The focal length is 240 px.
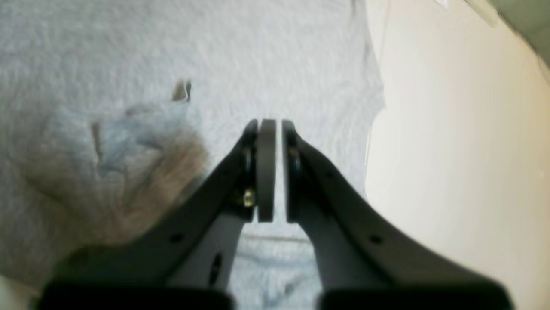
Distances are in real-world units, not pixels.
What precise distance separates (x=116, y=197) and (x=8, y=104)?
0.09m

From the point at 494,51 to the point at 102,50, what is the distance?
641mm

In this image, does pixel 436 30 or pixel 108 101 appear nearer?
pixel 108 101

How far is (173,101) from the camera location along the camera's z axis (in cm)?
19.6

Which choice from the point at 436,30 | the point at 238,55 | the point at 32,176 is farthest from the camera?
the point at 436,30

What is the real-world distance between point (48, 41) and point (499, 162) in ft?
1.94

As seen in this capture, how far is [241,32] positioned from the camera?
0.764 ft

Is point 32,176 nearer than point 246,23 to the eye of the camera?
Yes

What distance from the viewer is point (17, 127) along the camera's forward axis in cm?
15.3

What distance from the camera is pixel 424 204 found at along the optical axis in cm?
29.9

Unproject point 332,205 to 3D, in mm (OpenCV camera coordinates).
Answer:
(16, 14, 66)

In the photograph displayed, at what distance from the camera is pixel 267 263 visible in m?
0.19

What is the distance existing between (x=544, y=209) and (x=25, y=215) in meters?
0.72

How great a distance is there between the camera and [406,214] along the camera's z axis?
0.28m

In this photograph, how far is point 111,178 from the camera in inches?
6.60

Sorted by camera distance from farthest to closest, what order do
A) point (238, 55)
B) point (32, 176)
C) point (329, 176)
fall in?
point (238, 55)
point (32, 176)
point (329, 176)

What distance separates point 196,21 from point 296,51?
0.10m

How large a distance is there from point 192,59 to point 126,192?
122mm

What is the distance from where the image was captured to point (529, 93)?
0.49 m

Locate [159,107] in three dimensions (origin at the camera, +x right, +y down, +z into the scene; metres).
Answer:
(-0.094, -0.038, 0.190)

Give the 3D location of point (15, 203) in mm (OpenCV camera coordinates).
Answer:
(-164, 30, 145)

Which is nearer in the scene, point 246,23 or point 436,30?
point 246,23

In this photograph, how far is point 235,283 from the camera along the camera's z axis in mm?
183
